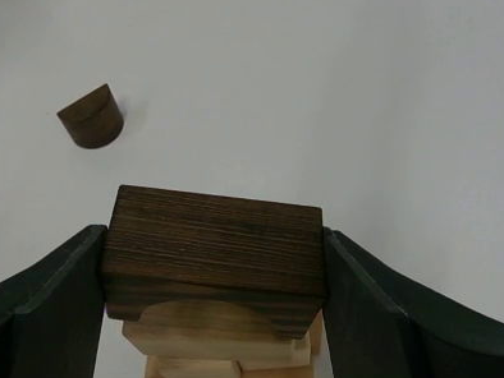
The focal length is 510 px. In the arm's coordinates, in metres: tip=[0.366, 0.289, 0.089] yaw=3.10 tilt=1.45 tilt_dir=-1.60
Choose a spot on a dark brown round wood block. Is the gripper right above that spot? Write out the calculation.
Dark brown round wood block: at (91, 119)
Spot straight below the gripper: (209, 249)
Gap right in the image ≈ -0.079 m
Gap up in the image ≈ 0.127 m
Image right, in the arm's axes = (cos(yaw), sin(yaw)) = (cos(3.10), sin(3.10)) = (-0.999, 0.042)
Image up, in the arm's axes = (-sin(yaw), cos(yaw)) = (-0.042, -0.999)
Move = gap right · image right + gap up · image up = -0.079 · (-0.999, 0.042) + 0.127 · (-0.042, -0.999) = (0.074, -0.130) m
New position = tip + move = (0.366, 0.289) + (0.074, -0.130) = (0.440, 0.159) m
Length of the move = √(0.074² + (-0.130)²) = 0.150 m
Lined up (within 0.02 m)? 0.150 ≥ 0.02, so no
